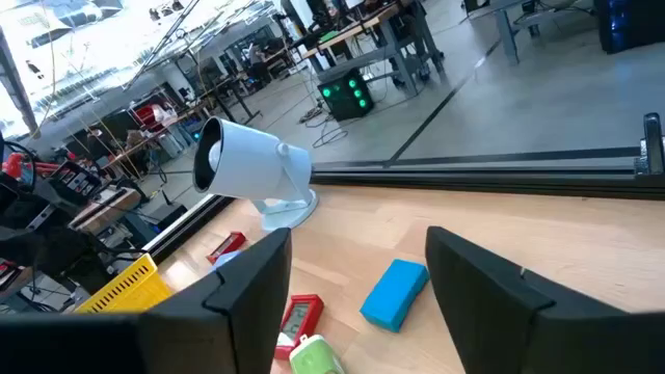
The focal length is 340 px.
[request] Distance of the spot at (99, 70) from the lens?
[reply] 3.9 m
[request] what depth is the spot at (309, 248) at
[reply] 0.4 m
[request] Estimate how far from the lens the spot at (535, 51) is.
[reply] 2.8 m
